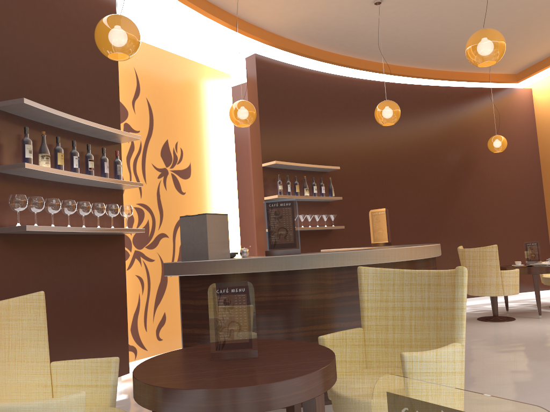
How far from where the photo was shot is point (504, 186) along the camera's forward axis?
27.9 feet

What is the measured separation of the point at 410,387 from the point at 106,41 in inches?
124

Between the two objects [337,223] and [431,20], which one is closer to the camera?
[431,20]

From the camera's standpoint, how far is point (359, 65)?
7390 mm

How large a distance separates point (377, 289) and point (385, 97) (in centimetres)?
581

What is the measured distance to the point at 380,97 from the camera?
7.86 m

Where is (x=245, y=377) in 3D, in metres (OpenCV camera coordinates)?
(-0.11, 0.64, 1.79)

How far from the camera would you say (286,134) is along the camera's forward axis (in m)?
6.70

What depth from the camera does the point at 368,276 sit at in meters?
2.73

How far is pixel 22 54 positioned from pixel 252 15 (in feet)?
9.88

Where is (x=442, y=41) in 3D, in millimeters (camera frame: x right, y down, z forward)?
(2436, -2405, 6935)

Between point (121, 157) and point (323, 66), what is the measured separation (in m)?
3.91

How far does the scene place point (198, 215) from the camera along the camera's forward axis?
11.5 feet

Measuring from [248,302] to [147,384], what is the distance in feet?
1.81

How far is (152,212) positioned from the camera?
573cm

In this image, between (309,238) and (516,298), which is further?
(516,298)

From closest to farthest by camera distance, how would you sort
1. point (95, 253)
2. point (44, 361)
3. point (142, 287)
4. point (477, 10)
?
1. point (44, 361)
2. point (95, 253)
3. point (142, 287)
4. point (477, 10)

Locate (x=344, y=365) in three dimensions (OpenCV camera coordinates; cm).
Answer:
(37, 86, 256)

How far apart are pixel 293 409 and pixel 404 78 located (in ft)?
22.5

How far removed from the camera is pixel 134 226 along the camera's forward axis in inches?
217

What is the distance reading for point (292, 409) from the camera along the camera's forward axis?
2354 millimetres

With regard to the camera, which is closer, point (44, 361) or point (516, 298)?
point (44, 361)

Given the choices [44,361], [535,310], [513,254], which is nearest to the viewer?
[44,361]
